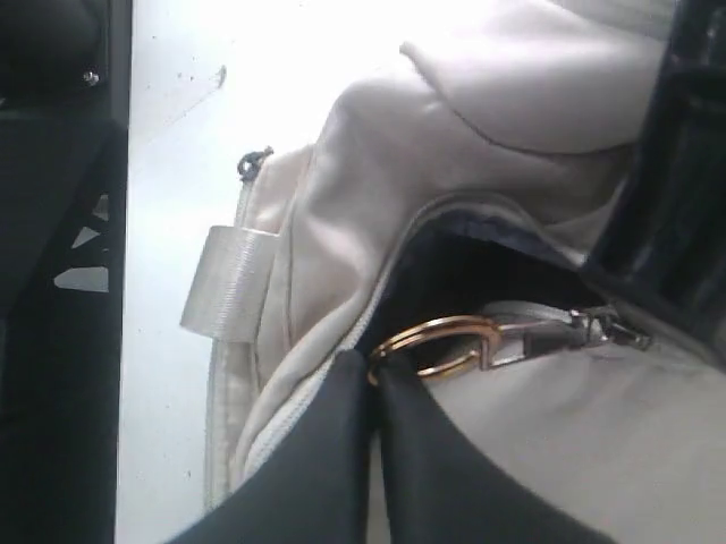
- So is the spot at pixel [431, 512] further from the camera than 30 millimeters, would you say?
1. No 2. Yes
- 2
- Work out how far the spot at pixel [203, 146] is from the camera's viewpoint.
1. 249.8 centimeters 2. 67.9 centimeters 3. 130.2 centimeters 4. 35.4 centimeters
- 4
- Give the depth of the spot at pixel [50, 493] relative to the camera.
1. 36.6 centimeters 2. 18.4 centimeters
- 1
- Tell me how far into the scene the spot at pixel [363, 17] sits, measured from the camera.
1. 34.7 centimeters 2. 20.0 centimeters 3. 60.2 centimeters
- 1
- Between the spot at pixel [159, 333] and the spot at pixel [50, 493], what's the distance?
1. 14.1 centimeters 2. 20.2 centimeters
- 1
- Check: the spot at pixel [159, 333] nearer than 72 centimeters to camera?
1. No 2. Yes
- 2
